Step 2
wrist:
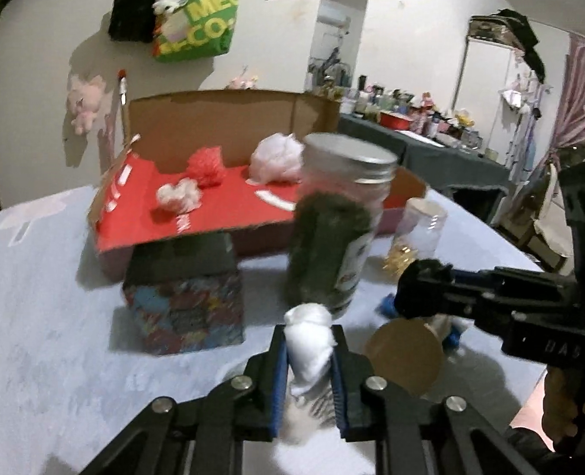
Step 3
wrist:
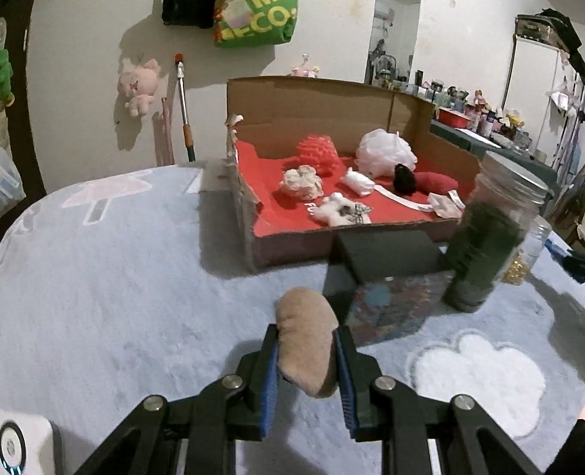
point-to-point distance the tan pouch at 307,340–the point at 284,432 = 6.6 cm
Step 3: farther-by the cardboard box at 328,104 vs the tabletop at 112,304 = 22.3 cm
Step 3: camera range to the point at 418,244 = 15.2 cm
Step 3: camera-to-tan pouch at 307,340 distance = 9.7 cm
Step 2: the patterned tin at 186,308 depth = 13.8 cm
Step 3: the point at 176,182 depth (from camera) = 34.4 cm
